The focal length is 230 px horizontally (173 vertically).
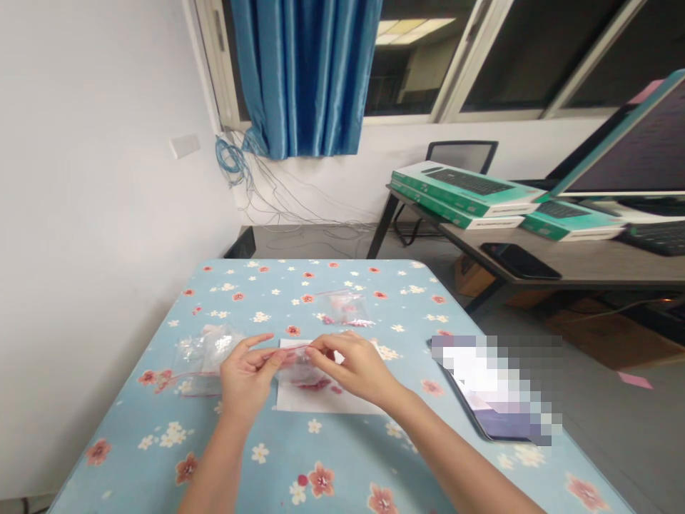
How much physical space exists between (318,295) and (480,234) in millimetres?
508

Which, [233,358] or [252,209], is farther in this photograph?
[252,209]

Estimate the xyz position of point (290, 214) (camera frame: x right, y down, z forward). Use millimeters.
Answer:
(-480, -522, 2049)

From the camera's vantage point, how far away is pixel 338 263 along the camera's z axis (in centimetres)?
61.8

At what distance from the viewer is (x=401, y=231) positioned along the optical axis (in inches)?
86.37

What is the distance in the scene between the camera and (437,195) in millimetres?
867

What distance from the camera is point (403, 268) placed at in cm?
63.4

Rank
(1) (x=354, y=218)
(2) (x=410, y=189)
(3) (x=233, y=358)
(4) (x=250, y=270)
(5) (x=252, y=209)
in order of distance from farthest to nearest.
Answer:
(1) (x=354, y=218), (5) (x=252, y=209), (2) (x=410, y=189), (4) (x=250, y=270), (3) (x=233, y=358)

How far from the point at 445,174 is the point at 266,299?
0.878 m

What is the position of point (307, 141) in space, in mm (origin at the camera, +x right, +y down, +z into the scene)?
(-241, -1029, 1526)

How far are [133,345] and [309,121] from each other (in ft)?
5.764

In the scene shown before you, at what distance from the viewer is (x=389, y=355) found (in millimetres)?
411

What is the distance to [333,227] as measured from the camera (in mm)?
2214

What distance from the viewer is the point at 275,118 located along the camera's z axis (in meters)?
1.388

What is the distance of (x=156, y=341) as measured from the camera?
13.33 inches

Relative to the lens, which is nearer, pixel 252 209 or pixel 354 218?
pixel 252 209

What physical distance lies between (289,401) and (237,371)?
12.3 centimetres

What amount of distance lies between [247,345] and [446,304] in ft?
1.404

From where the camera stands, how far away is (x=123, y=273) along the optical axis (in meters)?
0.473

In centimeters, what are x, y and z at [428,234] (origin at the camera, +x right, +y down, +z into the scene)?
(57.3, -21.5, 185.6)

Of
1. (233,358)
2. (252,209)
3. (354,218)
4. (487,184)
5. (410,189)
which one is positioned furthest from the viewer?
(354,218)

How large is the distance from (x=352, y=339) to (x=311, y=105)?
1726 millimetres
